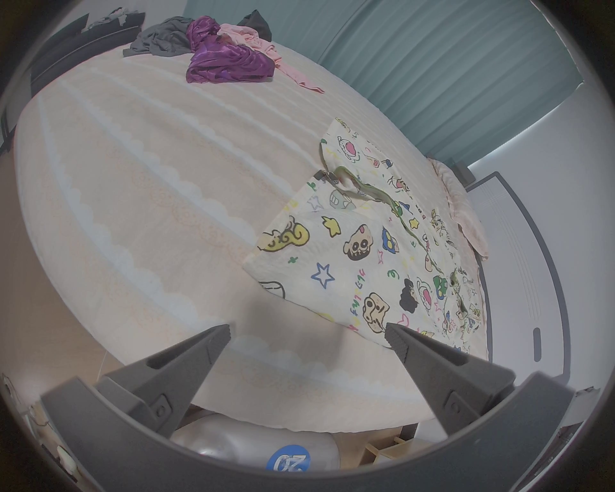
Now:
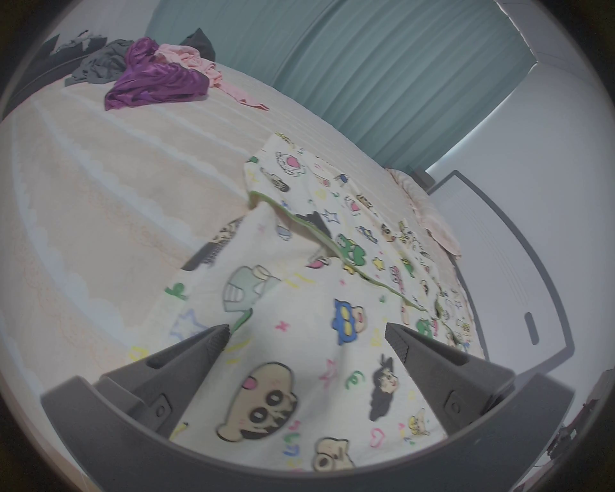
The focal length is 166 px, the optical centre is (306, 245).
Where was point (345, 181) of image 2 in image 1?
[389, 165]
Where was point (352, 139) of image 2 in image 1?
[396, 124]
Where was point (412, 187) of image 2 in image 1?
[451, 181]
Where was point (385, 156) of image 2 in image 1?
[428, 145]
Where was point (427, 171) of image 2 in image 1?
[469, 167]
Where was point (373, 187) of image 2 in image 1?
[412, 175]
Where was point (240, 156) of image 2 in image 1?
[313, 138]
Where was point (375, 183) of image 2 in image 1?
[415, 171]
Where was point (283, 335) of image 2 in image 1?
[347, 260]
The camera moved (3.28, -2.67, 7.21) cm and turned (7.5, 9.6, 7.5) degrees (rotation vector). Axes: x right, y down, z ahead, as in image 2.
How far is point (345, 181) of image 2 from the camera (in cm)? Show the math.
Match in image 1: (389, 165)
Lens distortion: too large to triangulate
Depth: about 29.5 cm
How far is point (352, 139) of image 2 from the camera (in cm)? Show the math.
Match in image 1: (396, 124)
Lens distortion: too large to triangulate
Depth: about 127.2 cm
